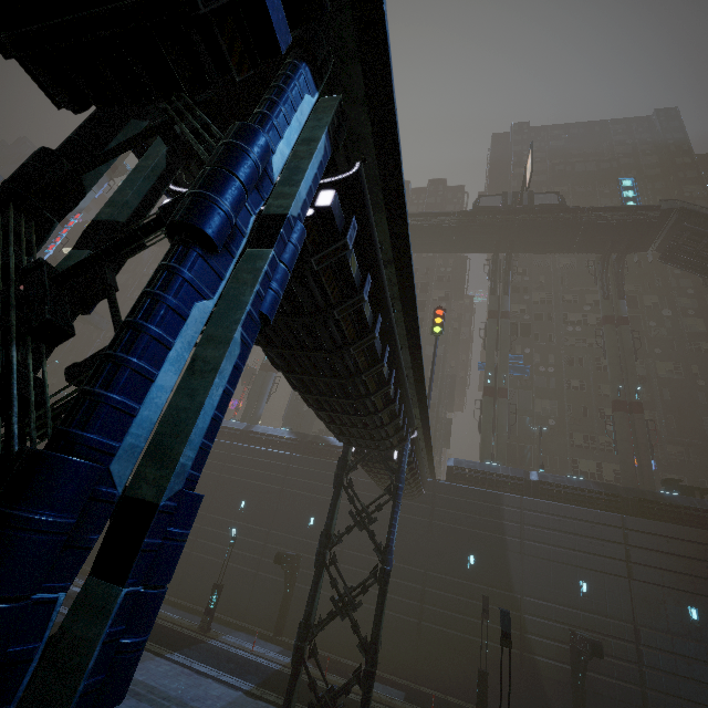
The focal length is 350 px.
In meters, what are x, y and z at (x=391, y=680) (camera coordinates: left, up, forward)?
(-2.18, -19.23, 20.83)

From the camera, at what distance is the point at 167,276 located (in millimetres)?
2508

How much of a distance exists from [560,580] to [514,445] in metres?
14.9

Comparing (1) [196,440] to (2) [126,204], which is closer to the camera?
(1) [196,440]

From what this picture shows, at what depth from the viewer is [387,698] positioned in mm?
18250

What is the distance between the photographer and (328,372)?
881cm

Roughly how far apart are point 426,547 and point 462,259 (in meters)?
39.6

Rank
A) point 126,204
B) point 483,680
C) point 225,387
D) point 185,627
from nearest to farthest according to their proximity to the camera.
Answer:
point 225,387 < point 126,204 < point 483,680 < point 185,627

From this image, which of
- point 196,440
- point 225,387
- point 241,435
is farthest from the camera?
point 241,435

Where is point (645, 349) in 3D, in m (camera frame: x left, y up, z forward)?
(-32.45, 0.55, 39.41)

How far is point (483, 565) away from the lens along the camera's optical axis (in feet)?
77.4

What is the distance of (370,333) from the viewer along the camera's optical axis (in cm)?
775

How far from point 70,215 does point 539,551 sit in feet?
165

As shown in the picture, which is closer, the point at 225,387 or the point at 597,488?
the point at 225,387

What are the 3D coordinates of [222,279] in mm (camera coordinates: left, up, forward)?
(1086, 619, 2934)

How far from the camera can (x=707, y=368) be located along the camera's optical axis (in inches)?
1452

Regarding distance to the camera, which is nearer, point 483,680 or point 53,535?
point 53,535

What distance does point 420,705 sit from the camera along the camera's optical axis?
18.5 meters

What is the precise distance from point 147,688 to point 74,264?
18.2m

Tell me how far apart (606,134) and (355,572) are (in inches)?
2908

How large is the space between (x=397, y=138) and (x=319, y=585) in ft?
48.9

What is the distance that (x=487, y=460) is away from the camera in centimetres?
3062

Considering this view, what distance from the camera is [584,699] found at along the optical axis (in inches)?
757
